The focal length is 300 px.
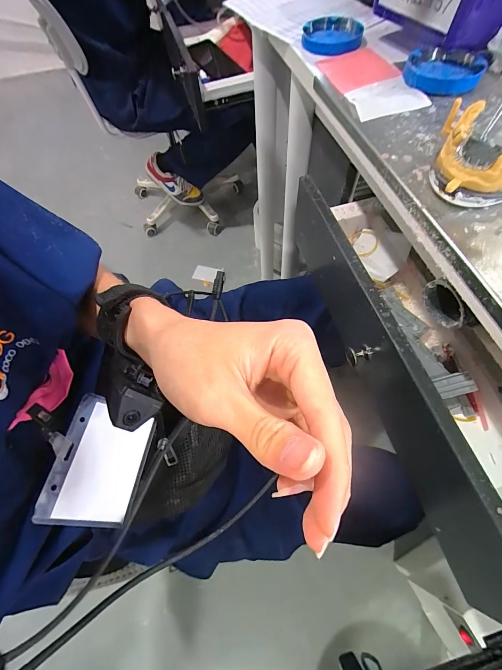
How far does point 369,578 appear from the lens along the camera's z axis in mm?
821

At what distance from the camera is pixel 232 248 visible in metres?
1.371

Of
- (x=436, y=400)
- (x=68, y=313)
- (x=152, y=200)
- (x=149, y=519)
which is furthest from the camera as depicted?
(x=152, y=200)

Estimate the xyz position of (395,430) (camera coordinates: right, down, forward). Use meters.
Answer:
(0.269, 0.178, 0.558)

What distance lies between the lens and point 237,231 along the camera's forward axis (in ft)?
4.534

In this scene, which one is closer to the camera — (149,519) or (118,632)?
(149,519)

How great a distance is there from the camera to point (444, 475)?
499 millimetres

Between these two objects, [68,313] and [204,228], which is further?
[204,228]

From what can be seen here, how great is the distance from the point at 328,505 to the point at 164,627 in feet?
3.304

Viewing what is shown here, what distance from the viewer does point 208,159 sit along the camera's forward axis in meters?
1.154

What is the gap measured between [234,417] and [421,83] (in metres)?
0.418

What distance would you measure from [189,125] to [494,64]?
34.04 inches

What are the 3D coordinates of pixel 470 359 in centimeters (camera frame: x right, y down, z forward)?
(25.0, 2.8, 34.0)

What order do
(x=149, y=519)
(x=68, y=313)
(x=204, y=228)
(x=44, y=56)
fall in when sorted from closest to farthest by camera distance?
1. (x=68, y=313)
2. (x=149, y=519)
3. (x=204, y=228)
4. (x=44, y=56)

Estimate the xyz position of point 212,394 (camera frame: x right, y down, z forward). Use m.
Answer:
(-0.017, 0.026, 0.131)

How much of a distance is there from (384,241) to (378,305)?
0.544ft

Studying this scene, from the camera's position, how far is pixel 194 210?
1387 millimetres

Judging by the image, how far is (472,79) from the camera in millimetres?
306

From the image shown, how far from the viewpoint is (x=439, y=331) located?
372 millimetres

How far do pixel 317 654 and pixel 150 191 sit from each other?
73.21 inches

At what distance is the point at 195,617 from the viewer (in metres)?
0.803

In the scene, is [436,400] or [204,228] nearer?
[436,400]

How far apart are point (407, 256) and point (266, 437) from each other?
377 mm
